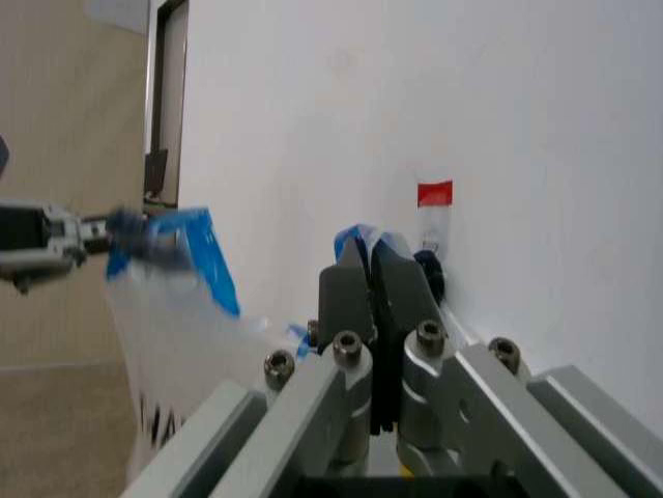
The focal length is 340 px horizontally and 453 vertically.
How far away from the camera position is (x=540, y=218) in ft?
1.25

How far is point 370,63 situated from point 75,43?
1.91 metres

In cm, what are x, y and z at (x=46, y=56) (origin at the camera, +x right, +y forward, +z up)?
(-141.3, 166.7, 72.4)

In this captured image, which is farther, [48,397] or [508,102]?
[48,397]

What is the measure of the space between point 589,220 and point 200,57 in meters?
0.92

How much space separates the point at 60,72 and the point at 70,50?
0.333 ft

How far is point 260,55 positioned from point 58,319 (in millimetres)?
1704

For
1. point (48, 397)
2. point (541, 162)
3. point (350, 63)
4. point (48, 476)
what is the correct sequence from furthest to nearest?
point (48, 397) > point (48, 476) > point (350, 63) > point (541, 162)

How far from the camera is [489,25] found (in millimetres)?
425

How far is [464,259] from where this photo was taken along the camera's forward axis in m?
0.44

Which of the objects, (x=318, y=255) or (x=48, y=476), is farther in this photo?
(x=48, y=476)

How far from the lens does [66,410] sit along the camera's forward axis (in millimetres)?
1386

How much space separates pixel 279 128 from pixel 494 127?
41.8cm

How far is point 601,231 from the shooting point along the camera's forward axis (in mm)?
345

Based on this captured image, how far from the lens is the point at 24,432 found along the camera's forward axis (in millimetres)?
1218

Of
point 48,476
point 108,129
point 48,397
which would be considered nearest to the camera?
point 48,476

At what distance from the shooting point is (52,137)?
169.9 cm

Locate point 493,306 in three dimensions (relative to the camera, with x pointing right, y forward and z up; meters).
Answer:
(0.203, 0.411, -0.052)

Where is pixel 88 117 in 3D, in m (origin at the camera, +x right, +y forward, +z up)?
(-1.283, 1.782, 0.530)

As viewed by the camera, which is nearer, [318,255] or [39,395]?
[318,255]

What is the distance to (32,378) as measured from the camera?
1598mm

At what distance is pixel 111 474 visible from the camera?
1.08 meters

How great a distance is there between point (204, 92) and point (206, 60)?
6.3 centimetres
